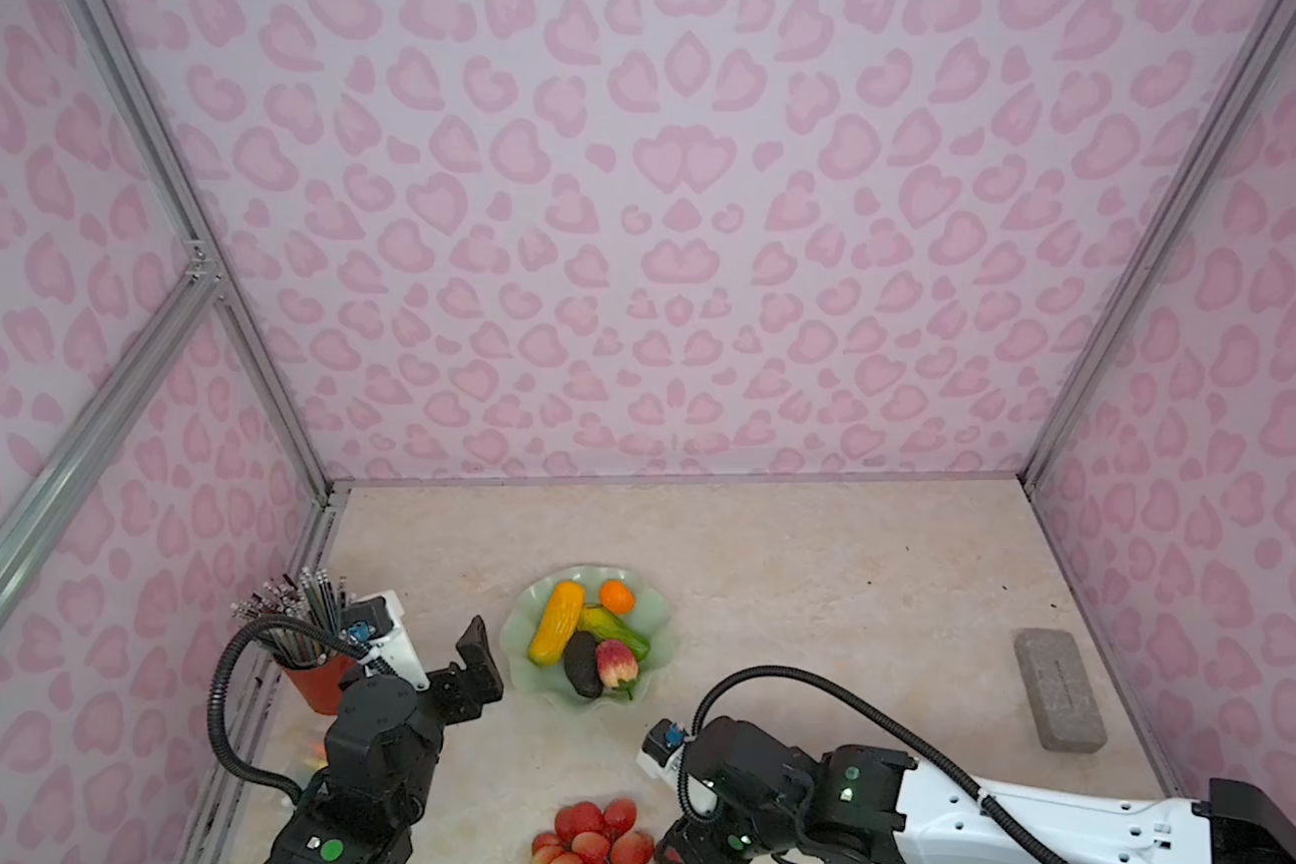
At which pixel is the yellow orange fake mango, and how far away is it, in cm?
(565, 612), 99.7 cm
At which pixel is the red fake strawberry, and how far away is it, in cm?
(616, 662), 93.7 cm
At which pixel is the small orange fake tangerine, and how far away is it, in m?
(616, 594), 1.014 m
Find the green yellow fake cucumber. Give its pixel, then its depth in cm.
(603, 627), 100.1 cm
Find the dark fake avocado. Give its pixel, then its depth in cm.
(581, 649), 98.5 cm
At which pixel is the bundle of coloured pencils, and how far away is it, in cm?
(314, 595), 92.4 cm
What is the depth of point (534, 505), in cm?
121.3
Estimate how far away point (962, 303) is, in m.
1.035
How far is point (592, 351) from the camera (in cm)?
108.7
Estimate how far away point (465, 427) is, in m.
1.189
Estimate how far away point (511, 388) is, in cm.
113.4
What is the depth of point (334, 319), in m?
1.037
